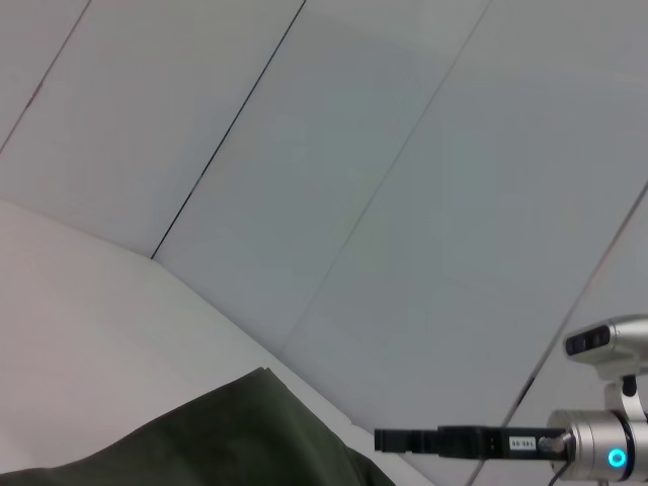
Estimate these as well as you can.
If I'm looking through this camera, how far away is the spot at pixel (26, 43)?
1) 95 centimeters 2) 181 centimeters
1

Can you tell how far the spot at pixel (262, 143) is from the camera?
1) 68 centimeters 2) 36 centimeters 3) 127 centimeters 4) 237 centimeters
3

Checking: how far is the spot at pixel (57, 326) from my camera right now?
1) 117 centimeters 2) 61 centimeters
2

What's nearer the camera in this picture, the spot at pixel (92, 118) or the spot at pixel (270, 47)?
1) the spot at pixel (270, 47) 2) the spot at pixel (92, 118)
2

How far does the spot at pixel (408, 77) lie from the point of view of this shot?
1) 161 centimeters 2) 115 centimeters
2

